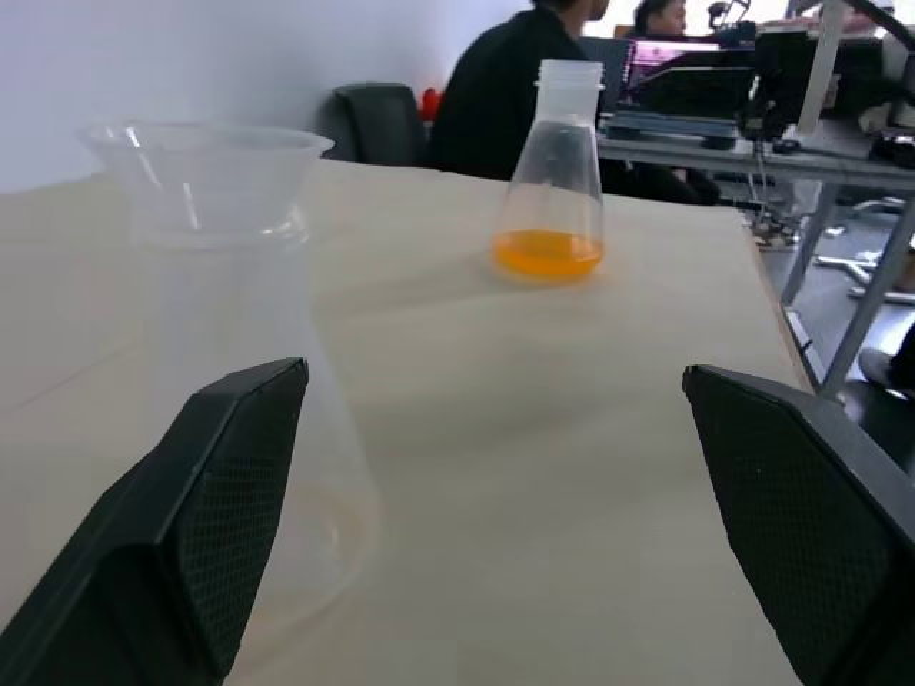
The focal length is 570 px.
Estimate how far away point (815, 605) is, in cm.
6.6
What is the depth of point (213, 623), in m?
0.064
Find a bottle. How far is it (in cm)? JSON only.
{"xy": [551, 220], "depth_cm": 41.6}
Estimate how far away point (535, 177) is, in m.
0.413
